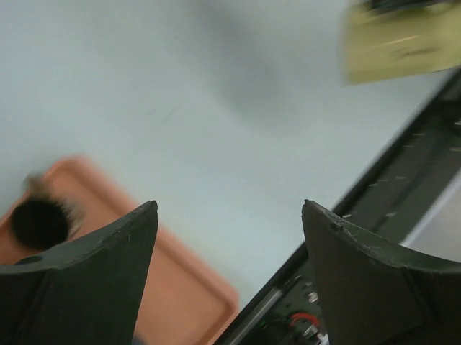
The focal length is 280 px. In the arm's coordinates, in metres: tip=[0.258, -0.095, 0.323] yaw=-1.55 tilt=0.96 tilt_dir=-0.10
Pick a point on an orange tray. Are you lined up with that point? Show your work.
Orange tray: pixel (189, 305)
Where the gripper would land, going straight down: (200, 199)
Gap right in the image: about -0.017 m
Gap up in the image: about -0.163 m
Image right, in the arm's axes = (cos(yaw), sin(yaw)) = (cos(-1.55), sin(-1.55)) = (0.021, -1.000)
Image up, in the arm's axes = (-sin(yaw), cos(yaw)) = (1.000, 0.021)
Move = gap right * image right + gap up * image up = -0.017 * (0.021, -1.000) + (-0.163) * (1.000, 0.021) = (-0.163, 0.014) m
Target = tip + move = (0.258, -0.095) + (-0.163, 0.014) = (0.095, -0.081) m
Length of the move = sqrt((-0.163)^2 + 0.014^2) = 0.164 m
Lined up (within 0.02 m)? 0.164 >= 0.02, so no
